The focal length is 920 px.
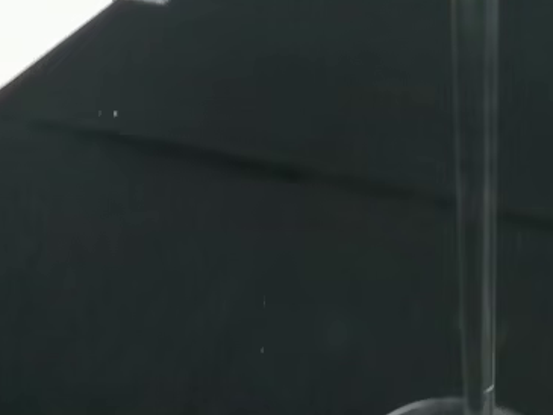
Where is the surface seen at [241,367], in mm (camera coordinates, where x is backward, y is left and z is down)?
(-430, 16, 75)

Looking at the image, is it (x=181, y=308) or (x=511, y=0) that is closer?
(x=181, y=308)

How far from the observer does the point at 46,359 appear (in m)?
0.447

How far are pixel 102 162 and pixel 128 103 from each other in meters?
0.068

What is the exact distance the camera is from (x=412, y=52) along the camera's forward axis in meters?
0.648

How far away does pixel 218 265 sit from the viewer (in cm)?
48.9

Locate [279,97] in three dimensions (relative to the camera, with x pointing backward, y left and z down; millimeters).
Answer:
(-615, -2, -72)

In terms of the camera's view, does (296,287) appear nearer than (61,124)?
Yes

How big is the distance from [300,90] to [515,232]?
0.198 meters

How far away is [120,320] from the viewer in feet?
1.520

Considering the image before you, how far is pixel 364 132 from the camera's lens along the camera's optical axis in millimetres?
574

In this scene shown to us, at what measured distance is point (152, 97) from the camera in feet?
2.065

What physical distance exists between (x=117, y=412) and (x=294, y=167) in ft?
0.643

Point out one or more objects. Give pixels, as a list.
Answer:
- thin glass rod [473, 182]

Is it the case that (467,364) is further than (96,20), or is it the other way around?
(96,20)

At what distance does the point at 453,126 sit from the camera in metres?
0.569

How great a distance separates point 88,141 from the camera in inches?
23.42

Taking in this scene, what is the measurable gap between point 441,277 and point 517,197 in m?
0.079
